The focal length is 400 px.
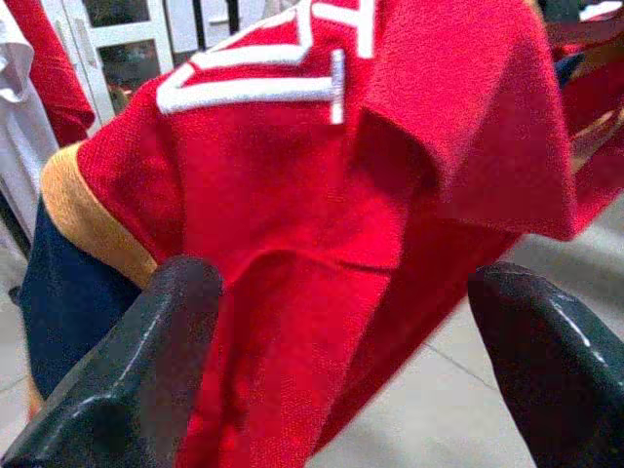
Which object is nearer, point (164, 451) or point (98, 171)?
point (164, 451)

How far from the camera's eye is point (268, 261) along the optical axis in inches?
5.11

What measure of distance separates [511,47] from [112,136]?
118 mm

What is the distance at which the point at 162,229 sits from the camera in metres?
0.13

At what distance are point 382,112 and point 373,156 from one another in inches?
0.52

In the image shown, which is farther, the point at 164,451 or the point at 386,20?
the point at 386,20

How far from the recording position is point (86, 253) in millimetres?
132

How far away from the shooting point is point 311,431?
114 mm

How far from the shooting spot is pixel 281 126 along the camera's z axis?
11.6cm

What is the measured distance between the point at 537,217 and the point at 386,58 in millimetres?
90

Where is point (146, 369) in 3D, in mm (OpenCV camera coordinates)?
(-26, 20, 61)

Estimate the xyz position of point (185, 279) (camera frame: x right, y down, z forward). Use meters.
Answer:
(-0.027, 0.009, 0.082)

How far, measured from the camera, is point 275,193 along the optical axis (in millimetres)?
124

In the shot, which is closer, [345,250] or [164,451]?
[164,451]

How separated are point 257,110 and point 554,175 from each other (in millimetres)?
102

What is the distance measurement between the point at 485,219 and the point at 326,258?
7.2cm

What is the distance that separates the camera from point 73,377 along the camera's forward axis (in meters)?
0.06

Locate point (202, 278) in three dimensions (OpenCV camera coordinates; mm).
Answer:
(-24, 9, 87)

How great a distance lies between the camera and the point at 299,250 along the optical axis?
0.402 ft

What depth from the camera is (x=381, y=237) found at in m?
0.11

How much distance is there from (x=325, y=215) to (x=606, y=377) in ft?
0.25
